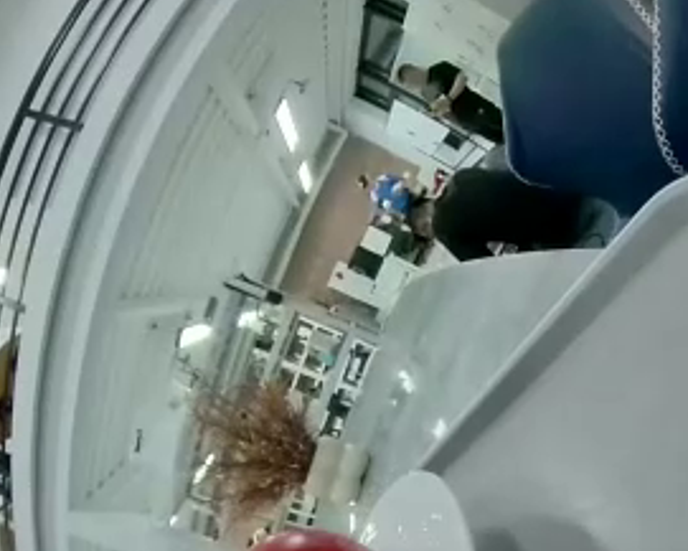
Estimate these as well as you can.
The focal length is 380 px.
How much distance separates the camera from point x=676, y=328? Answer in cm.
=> 10.5 centimetres
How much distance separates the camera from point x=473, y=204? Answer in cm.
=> 169.8 centimetres
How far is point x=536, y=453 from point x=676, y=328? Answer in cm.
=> 8.7 centimetres
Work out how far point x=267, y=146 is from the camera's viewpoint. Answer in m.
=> 4.993 metres
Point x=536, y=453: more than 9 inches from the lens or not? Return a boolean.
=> False
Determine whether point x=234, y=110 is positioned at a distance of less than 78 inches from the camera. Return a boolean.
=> False
